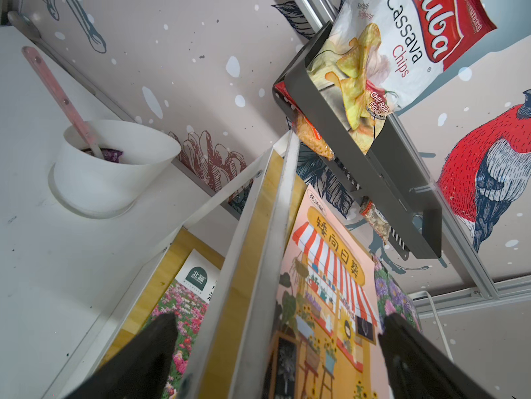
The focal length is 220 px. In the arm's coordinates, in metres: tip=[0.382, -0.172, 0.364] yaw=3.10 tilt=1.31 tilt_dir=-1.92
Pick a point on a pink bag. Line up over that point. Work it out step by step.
Pink bag: at (327, 294)
Where the gripper would land: (66, 372)
Offset right in the picture ~ 0.076 m
Offset up in the picture ~ 0.033 m
Picture right, in the arm's axes = (cos(yaw), sin(yaw)) = (cos(3.10), sin(3.10)) = (-0.999, 0.042)
Picture up, in the arm's axes = (-sin(yaw), cos(yaw)) = (-0.042, -0.999)
Move = offset right * picture right + offset up * picture up = 0.076 * (-0.999, 0.042) + 0.033 * (-0.042, -0.999) = (-0.077, -0.030) m
New position = tip + move = (0.382, -0.172) + (-0.077, -0.030) = (0.305, -0.202) m
Distance to move = sqrt((-0.077)**2 + (-0.030)**2) = 0.083 m
Lined up before the move (within 0.02 m)? 0.083 >= 0.02, so no
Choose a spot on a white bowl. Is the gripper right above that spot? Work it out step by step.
White bowl: at (109, 166)
Where the gripper would land: (66, 372)
Offset right in the picture ~ -0.079 m (as if seen from straight overhead; perspective puts the point's pixel right of the landing spot)
Offset up in the picture ~ 0.175 m
Picture right, in the arm's axes = (cos(yaw), sin(yaw)) = (cos(3.10), sin(3.10)) = (-0.999, 0.042)
Picture up, in the arm's axes = (-sin(yaw), cos(yaw)) = (-0.042, -0.999)
Move = offset right * picture right + offset up * picture up = -0.079 * (-0.999, 0.042) + 0.175 * (-0.042, -0.999) = (0.072, -0.178) m
New position = tip + move = (0.382, -0.172) + (0.072, -0.178) = (0.454, -0.350) m
Distance to move = sqrt(0.072**2 + (-0.178)**2) = 0.192 m
Lined up (within 0.02 m)? 0.192 >= 0.02, so no
